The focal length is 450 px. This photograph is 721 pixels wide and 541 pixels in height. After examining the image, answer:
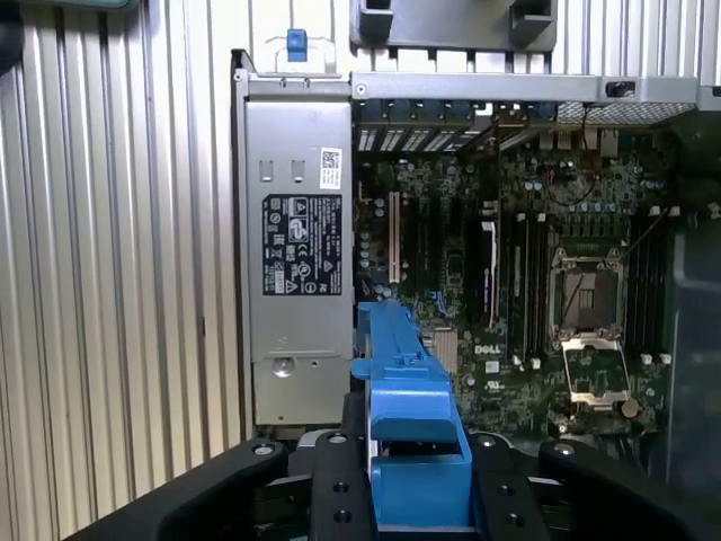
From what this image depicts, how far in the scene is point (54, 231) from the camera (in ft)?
1.486

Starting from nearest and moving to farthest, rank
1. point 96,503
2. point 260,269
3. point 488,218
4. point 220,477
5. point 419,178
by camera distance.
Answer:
point 220,477 → point 260,269 → point 488,218 → point 419,178 → point 96,503

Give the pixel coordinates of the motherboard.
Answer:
[507,292]

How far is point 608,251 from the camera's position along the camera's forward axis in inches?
17.61

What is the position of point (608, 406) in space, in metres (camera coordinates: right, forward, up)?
(0.257, 0.456, -0.133)

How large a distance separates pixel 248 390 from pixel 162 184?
26.4cm

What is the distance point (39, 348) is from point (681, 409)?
0.663 metres

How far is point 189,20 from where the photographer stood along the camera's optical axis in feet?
1.440

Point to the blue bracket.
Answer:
[407,417]

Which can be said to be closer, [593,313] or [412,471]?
[412,471]

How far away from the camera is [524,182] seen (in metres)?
0.439

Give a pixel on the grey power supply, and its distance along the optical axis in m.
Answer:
(299, 259), 0.288 m

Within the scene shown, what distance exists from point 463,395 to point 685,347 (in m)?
0.225

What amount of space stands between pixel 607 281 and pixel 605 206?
7.5 cm

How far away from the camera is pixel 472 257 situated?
0.426 metres

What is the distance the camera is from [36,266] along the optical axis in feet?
1.487

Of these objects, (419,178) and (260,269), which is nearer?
(260,269)

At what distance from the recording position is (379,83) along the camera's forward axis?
276 mm

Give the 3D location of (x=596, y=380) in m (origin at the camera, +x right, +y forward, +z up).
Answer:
(0.244, 0.456, -0.107)

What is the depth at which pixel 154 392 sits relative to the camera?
0.467m
